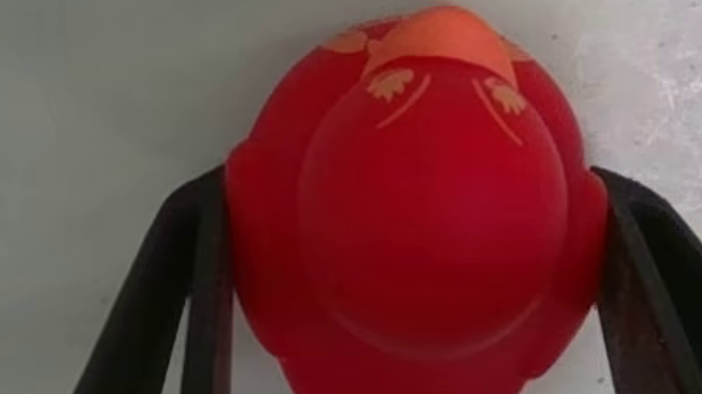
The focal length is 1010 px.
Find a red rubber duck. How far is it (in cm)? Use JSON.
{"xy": [417, 267], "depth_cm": 8.8}
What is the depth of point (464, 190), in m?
0.086
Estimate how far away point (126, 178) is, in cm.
12.9
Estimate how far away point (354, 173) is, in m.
0.087
